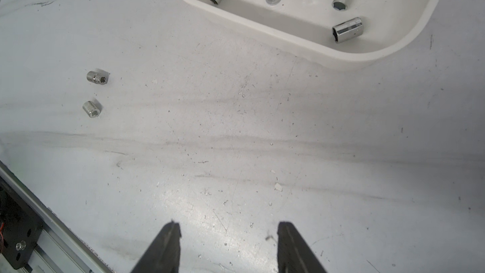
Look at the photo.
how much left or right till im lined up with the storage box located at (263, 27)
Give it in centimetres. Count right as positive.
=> 2.9
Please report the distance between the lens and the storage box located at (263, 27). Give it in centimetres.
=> 20.2
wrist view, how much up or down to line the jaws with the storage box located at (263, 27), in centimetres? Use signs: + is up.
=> 5.7
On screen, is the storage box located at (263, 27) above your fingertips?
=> yes
